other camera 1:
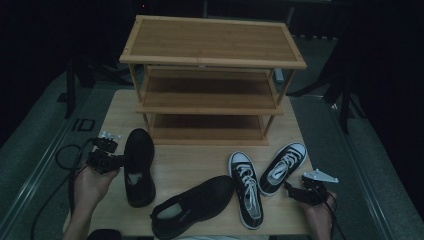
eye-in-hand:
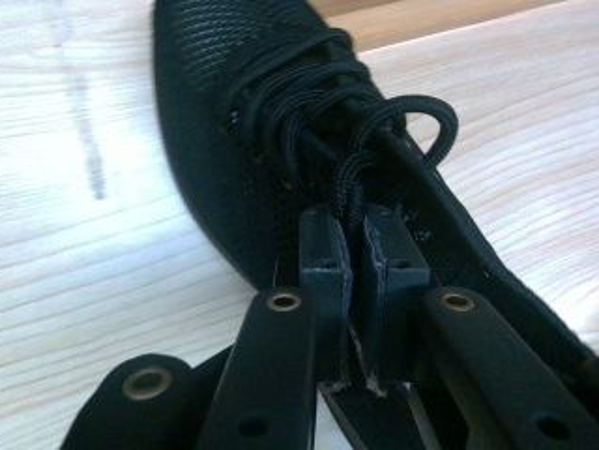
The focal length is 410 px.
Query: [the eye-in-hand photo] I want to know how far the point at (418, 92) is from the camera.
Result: 0.235 m
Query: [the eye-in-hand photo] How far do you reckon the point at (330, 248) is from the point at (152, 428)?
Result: 0.049 m
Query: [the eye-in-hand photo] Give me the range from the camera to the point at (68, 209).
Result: 0.204 m
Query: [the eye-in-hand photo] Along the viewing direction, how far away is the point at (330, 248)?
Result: 0.089 m
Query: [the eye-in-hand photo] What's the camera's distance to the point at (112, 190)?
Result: 0.208 m
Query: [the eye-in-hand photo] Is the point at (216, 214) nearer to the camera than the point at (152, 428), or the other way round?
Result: the point at (152, 428)
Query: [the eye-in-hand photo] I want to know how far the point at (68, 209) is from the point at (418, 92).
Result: 0.199 m
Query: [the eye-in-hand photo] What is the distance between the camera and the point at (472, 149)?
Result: 0.227 m
